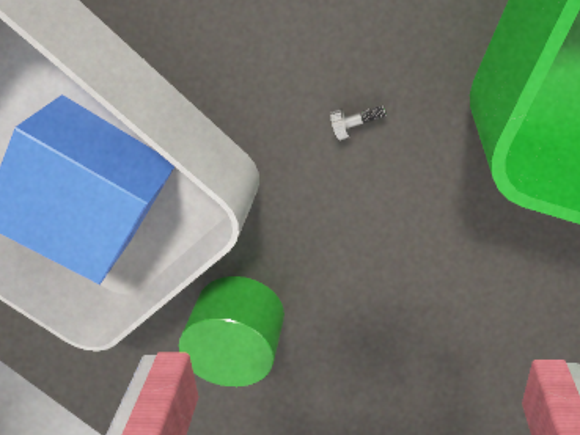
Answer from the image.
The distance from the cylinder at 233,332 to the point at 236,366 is 2.8 cm.
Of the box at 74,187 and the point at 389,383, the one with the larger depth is the point at 389,383.
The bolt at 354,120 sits 26.6 cm from the camera.
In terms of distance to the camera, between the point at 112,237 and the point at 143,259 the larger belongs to the point at 143,259.
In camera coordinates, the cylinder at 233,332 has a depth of 31.4 cm.
